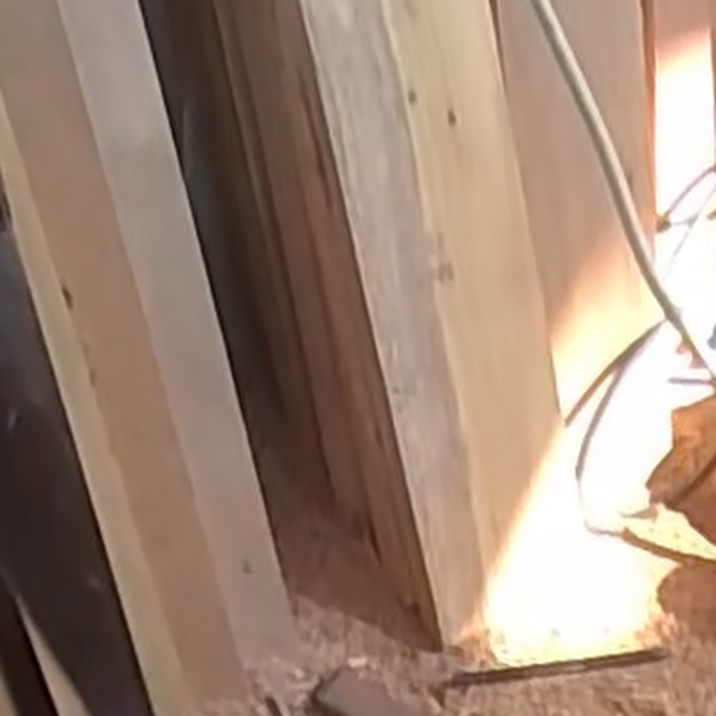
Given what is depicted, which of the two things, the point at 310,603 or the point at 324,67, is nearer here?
the point at 324,67

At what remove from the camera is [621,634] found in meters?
0.881

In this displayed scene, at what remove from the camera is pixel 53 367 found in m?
0.684

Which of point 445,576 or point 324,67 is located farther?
point 445,576

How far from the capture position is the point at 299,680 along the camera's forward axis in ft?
2.743

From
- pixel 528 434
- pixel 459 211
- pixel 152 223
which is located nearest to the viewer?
pixel 152 223

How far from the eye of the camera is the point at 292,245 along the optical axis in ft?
2.718

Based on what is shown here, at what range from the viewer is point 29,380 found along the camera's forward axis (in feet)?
2.225

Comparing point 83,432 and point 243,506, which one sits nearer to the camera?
point 83,432

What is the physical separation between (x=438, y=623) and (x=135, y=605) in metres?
0.194

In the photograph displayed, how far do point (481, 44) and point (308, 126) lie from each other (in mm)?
99

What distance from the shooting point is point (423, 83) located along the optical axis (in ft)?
2.439

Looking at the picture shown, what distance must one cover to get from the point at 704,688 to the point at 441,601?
0.538 ft

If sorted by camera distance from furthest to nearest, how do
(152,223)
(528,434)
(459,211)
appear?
1. (528,434)
2. (459,211)
3. (152,223)

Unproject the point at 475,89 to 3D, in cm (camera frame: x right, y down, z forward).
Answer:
(6.2, -14.1, 75.4)

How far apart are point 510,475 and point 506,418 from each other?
0.037 metres

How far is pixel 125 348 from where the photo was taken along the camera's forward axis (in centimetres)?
70.9

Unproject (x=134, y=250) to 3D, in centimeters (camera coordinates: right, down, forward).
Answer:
(-11.0, -5.2, 69.3)

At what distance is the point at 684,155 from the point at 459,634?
1.510 feet

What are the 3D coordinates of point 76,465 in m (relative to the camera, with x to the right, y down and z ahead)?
(-0.142, 0.054, 0.710)

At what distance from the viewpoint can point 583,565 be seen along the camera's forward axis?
89.4cm

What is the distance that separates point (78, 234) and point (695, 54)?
2.053ft

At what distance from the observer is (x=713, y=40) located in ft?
3.663
